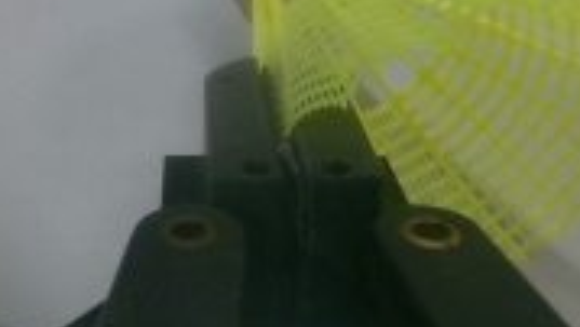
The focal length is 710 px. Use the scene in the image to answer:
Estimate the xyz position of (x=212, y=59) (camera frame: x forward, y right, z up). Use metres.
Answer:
(0.156, -0.018, 0.023)

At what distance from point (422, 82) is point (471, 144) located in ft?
0.047

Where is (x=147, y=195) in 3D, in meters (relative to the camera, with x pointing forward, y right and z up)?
(0.141, -0.029, -0.006)

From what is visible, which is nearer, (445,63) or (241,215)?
(241,215)

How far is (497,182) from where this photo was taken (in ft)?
0.430

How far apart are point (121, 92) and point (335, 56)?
0.206 ft

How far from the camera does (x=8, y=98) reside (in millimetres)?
150

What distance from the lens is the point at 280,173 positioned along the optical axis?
8.2cm

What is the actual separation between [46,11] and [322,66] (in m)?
0.087

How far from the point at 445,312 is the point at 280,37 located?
0.186ft

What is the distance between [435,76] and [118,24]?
7.3 cm

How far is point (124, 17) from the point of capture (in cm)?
16.0

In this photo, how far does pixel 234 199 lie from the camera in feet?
0.263

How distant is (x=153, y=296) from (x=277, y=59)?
5.2 cm

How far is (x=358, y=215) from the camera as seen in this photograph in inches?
3.20

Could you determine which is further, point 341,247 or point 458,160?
point 458,160

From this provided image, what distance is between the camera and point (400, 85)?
5.41 inches

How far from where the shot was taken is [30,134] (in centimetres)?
14.6

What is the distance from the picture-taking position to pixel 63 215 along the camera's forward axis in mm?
139

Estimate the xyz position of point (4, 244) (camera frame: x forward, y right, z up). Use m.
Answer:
(0.135, -0.056, -0.016)
